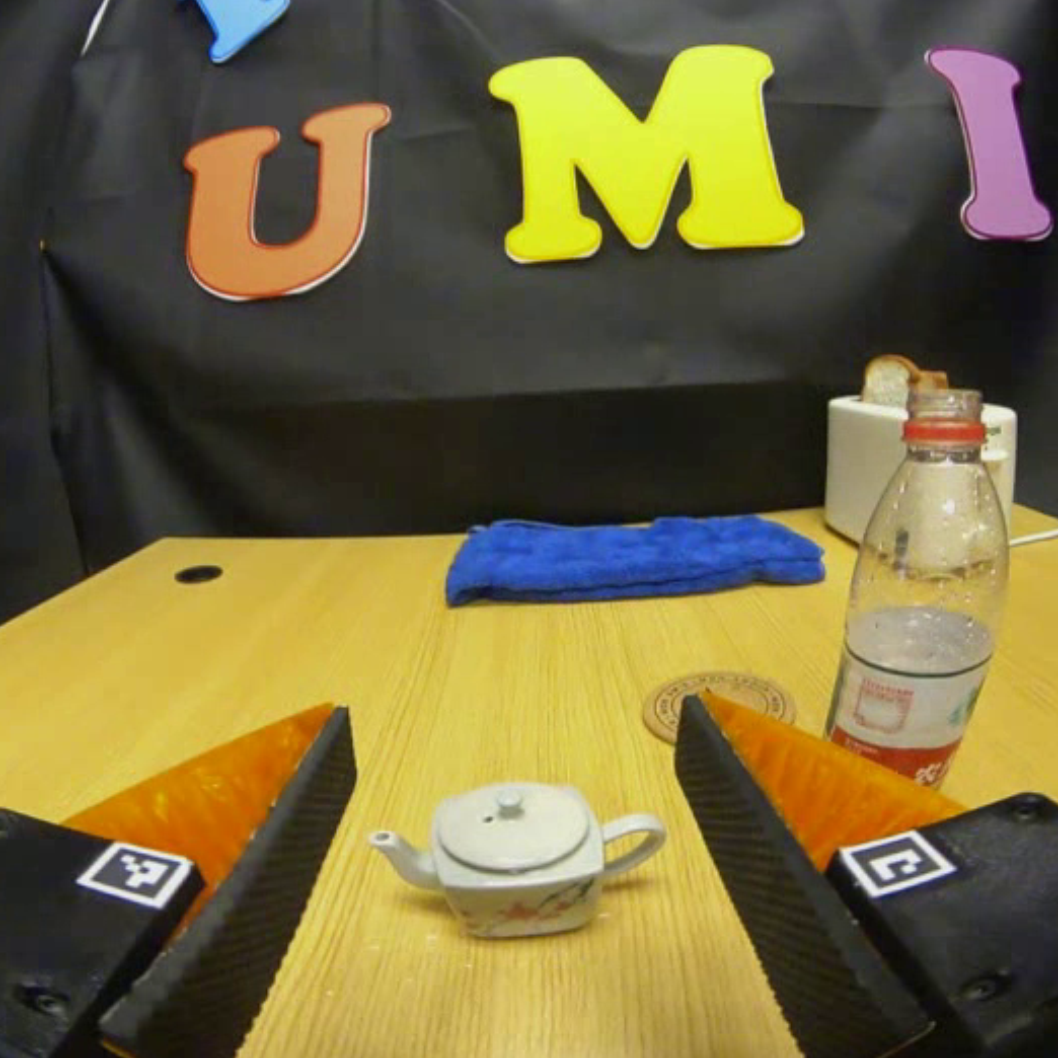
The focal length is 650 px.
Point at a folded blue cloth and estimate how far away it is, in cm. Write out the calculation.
Location: (633, 556)
Edge pixels: (453, 565), (822, 552)
Span in the image = √((822 - 453)² + (565 - 552)²) = 369 px
Actual span ≈ 33.3 cm
Distance = focal length × actual span / span in the image = 650 × 33.3 / 369 = 58.7 cm
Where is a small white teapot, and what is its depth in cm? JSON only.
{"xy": [519, 858], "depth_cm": 16.2}
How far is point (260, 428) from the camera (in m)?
0.760
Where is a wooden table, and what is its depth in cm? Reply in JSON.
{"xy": [444, 677], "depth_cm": 40.5}
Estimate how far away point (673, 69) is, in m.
0.640
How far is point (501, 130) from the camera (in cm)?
69.6
